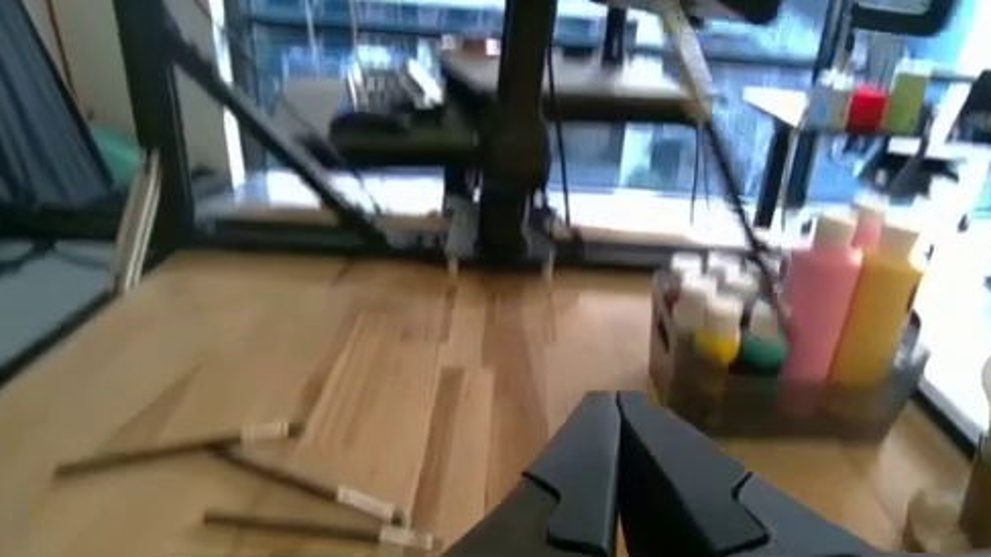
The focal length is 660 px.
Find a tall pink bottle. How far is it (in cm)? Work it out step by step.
Position in the image: (823, 273)
Opposite edges: (791, 379), (839, 217)
Span in the image = √((839 - 791)² + (379 - 217)²) = 169 px
Actual span ≈ 12.4 cm
Depth = focal length · actual span / span in the image = 660 · 12.4 / 169 = 48.4 cm
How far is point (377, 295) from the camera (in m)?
0.667
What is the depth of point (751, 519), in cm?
6.4
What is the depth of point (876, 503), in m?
0.449
